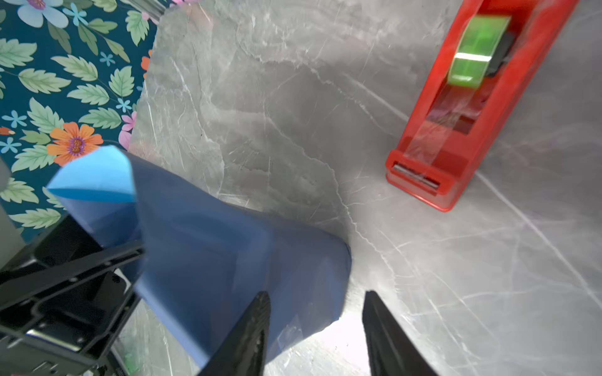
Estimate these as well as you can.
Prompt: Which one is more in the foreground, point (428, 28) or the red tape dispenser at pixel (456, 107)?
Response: red tape dispenser at pixel (456, 107)

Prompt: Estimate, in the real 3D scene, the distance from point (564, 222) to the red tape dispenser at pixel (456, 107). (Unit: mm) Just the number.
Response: 113

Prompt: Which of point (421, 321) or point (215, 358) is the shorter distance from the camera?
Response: point (215, 358)

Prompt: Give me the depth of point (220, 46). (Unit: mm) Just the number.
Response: 392

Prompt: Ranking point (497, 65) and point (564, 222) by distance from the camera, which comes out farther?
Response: point (564, 222)

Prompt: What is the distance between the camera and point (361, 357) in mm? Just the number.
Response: 206

